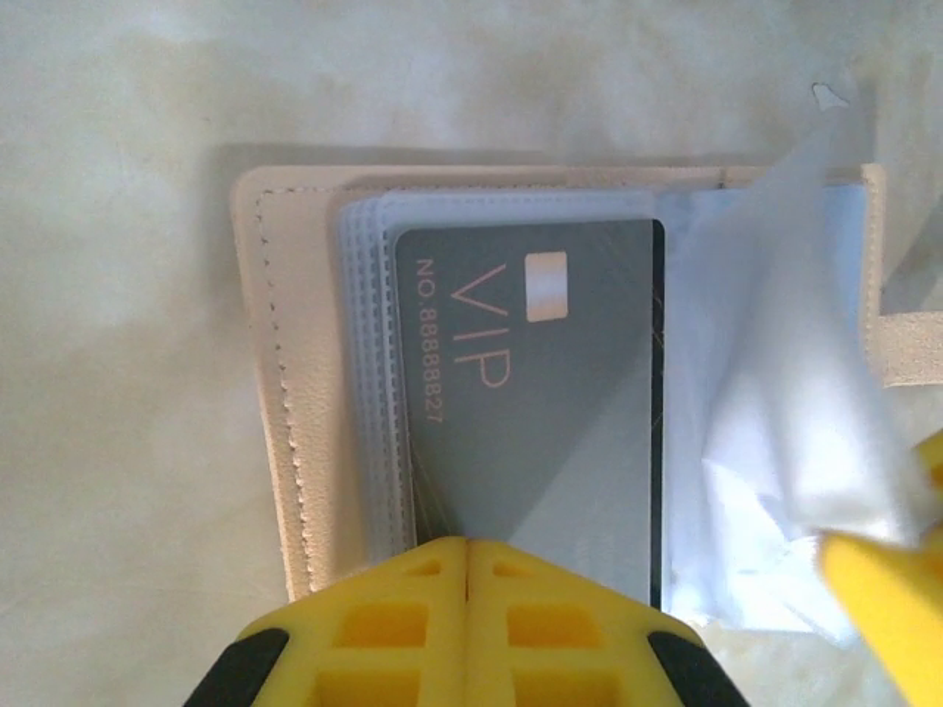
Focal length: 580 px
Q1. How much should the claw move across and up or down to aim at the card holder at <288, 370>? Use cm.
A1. 2.8 cm to the left, 3.1 cm up.

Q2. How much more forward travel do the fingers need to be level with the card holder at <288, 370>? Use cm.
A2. 1.0 cm.

